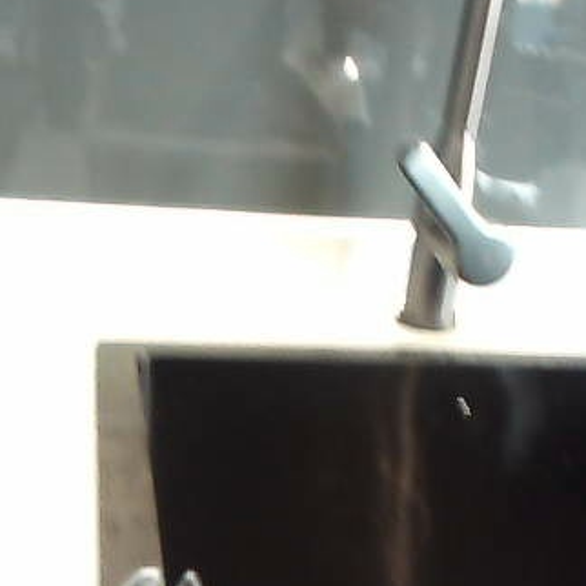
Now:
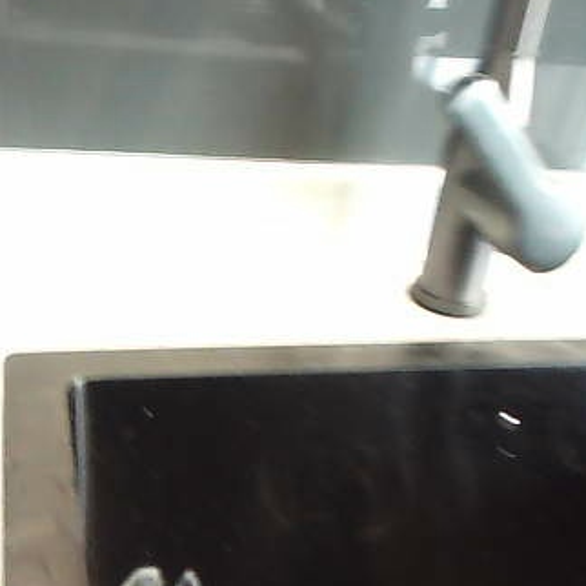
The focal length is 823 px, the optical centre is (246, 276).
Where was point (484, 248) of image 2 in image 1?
[451, 279]
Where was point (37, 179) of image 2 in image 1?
[121, 229]
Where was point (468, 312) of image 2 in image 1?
[440, 326]
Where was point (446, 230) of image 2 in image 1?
[421, 267]
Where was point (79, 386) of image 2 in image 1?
[147, 362]
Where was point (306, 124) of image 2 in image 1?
[322, 194]
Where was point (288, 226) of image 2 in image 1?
[306, 269]
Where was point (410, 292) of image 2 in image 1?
[398, 318]
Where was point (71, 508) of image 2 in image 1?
[138, 419]
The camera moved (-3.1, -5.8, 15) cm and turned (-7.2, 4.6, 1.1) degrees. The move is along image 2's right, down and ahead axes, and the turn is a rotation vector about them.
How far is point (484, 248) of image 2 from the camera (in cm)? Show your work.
In image 1: (451, 279)
Lens distortion: small
With the camera's turn undone = (451, 279) rotated by (7.2, -4.6, -1.1) degrees = (382, 173)
Parallax in x = 382 - 484 = -102 px
Pixels from centre = 382 - 246 = 136 px
Depth = (focal length * move right - pixels from centre * move ahead) / parallax = (823 * (-3.1) - 136 * 15) / (-102) = (-2551.3 - 2040) / (-102) = -4591.3 / (-102) = 45.0 cm
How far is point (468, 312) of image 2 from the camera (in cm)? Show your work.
In image 1: (440, 326)
Lens distortion: small
With the camera's turn undone = (440, 326) rotated by (7.2, -4.6, -1.1) degrees = (371, 219)
Parallax in x = 371 - 468 = -97 px
Pixels from centre = 371 - 246 = 125 px
Depth = (focal length * move right - pixels from centre * move ahead) / parallax = (823 * (-3.1) - 125 * 15) / (-97) = (-2551.3 - 1875) / (-97) = -4426.3 / (-97) = 45.6 cm
